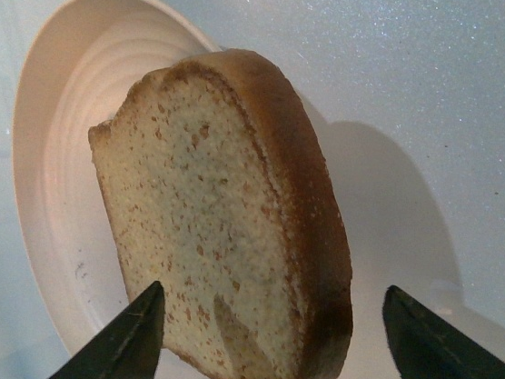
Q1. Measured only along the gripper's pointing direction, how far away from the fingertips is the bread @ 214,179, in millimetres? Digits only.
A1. 13

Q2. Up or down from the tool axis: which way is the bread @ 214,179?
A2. up

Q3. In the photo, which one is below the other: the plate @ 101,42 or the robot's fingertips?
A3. The robot's fingertips.

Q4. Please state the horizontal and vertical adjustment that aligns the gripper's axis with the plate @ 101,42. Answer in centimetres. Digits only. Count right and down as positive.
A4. -7.6, -5.5

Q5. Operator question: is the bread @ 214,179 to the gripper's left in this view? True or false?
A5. True.

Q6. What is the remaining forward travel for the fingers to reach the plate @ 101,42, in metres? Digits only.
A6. 0.116

